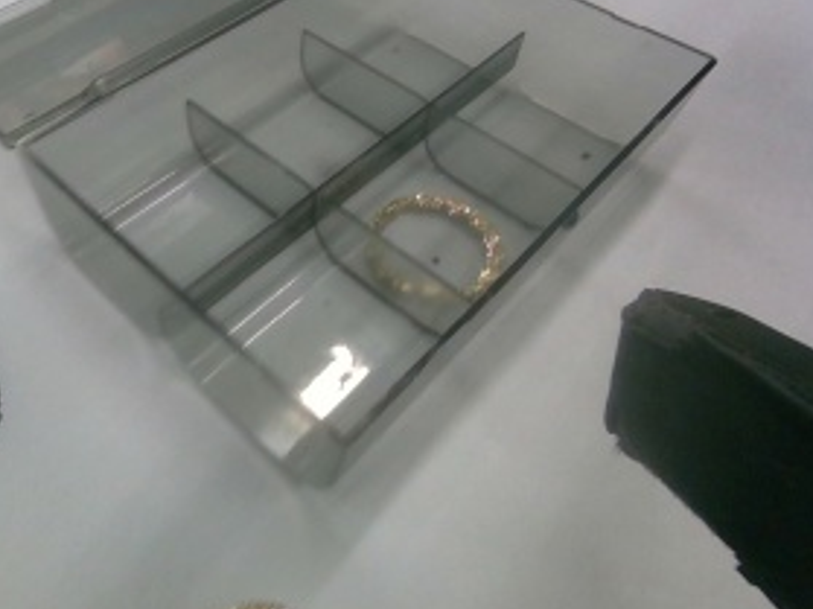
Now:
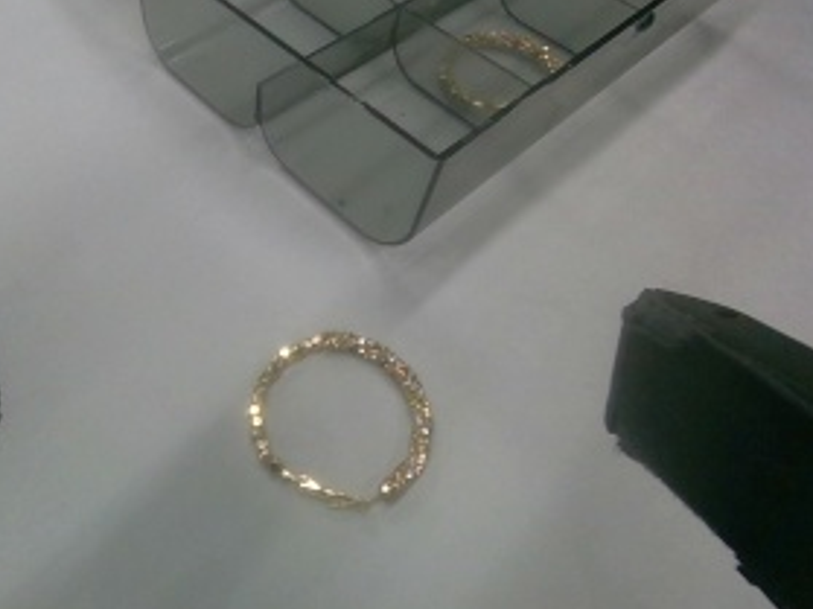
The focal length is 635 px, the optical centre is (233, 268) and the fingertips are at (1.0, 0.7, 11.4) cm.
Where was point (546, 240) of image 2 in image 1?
[486, 454]
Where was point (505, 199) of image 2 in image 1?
[443, 399]
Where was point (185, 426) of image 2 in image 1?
out of view
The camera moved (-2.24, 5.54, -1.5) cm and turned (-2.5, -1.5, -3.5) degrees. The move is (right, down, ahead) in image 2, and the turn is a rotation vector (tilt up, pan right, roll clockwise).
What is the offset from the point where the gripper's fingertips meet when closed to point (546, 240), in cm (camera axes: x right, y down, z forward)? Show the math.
Match in image 1: (486, 454)
Lens distortion: small
Corrected for the turn = (486, 454) rotated by (2.5, 1.5, 3.5) degrees = (491, 442)
Shift in y = 442 - 240 = 202 px
Pixels from centre = 442 - 268 = 174 px
Depth = (focal length * move down - pixels from centre * move ahead) / shift = (635 * 5.54 - 174 * (-1.5)) / 202 = (3517.9 - (-261)) / 202 = 3778.9 / 202 = 18.7 cm
Right of the camera = (x - centre x) * depth / focal length = (546 - 233) * 18.7 / 635 = 9.2 cm
Down from the camera = (y - centre y) * depth / focal length = (240 - 268) * 18.7 / 635 = -0.8 cm
Offset = (right, down, depth) - fingertips = (9.2, -0.8, 18.7) - (1.0, 0.7, 11.4) = (8.2, -1.5, 7.3) cm
Between the fingers? no
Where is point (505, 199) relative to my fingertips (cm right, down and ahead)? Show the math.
Match in image 1: (443, 399)
Lens distortion: small
Corrected for the turn = (443, 399) rotated by (2.5, 1.5, 3.5) degrees = (452, 384)
Shift in y = 384 - 199 = 185 px
Pixels from centre = 384 - 268 = 116 px
Depth = (focal length * move down - pixels from centre * move ahead) / shift = (635 * 5.54 - 116 * (-1.5)) / 185 = (3517.9 - (-174)) / 185 = 3691.9 / 185 = 20.0 cm
Right of the camera = (x - centre x) * depth / focal length = (505 - 233) * 20.0 / 635 = 8.6 cm
Down from the camera = (y - centre y) * depth / focal length = (199 - 268) * 20.0 / 635 = -2.2 cm
Offset = (right, down, depth) - fingertips = (8.6, -2.2, 20.0) - (1.0, 0.7, 11.4) = (7.6, -2.9, 8.6) cm
Between the fingers? no
